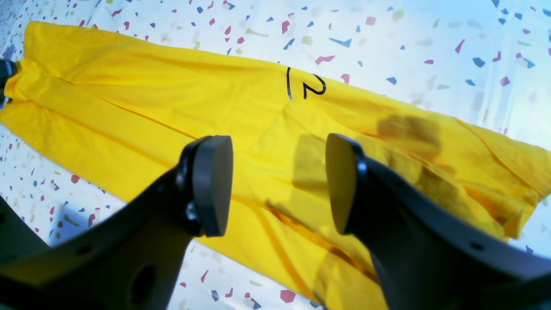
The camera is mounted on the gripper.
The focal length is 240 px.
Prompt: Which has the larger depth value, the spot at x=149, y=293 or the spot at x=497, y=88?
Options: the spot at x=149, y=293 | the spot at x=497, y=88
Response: the spot at x=497, y=88

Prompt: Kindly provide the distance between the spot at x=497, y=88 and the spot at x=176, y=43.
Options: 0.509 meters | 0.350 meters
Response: 0.350 meters

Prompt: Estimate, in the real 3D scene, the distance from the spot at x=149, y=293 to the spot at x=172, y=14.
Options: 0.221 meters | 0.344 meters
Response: 0.344 meters

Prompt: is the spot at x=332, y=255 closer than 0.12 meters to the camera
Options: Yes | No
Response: No

